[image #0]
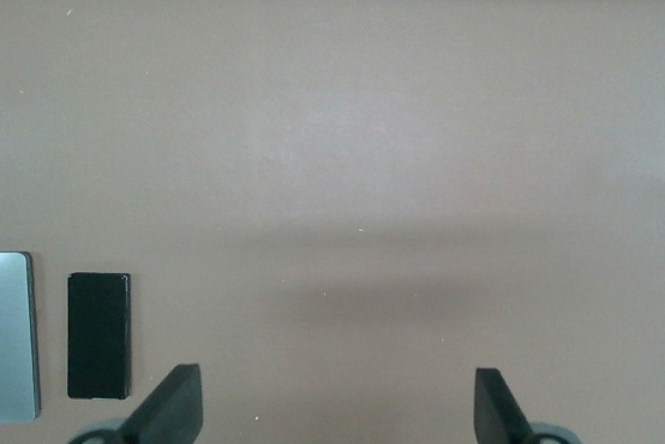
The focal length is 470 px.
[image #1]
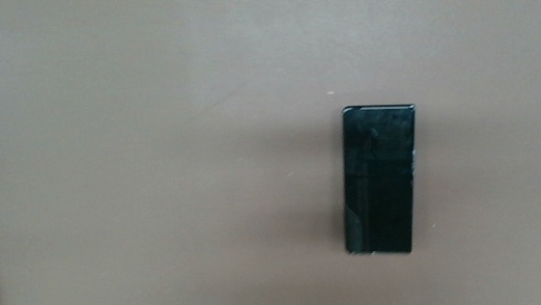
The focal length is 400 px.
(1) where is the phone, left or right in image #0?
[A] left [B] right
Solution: A
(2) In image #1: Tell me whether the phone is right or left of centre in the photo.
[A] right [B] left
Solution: A
